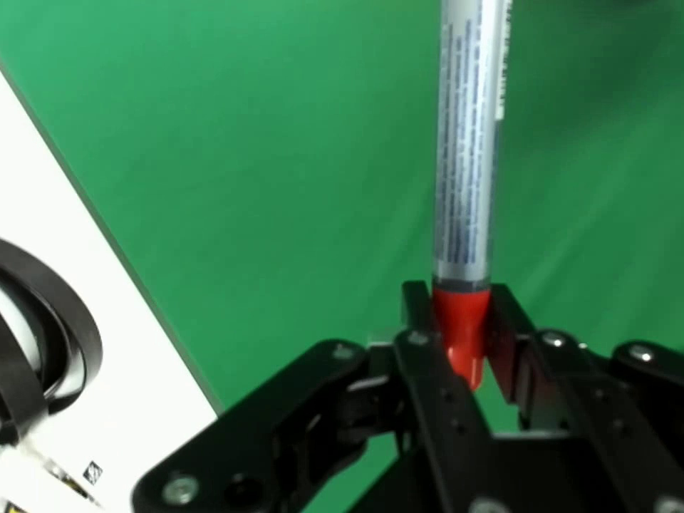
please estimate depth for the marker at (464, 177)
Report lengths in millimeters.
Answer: ~140 mm.
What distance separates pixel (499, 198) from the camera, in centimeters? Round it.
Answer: ~31 cm.
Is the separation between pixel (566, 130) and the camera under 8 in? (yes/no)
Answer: No.
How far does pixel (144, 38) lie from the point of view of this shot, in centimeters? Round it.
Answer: ~31 cm.
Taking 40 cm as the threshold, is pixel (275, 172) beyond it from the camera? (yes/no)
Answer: No.
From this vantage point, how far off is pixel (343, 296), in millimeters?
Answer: ~374 mm.
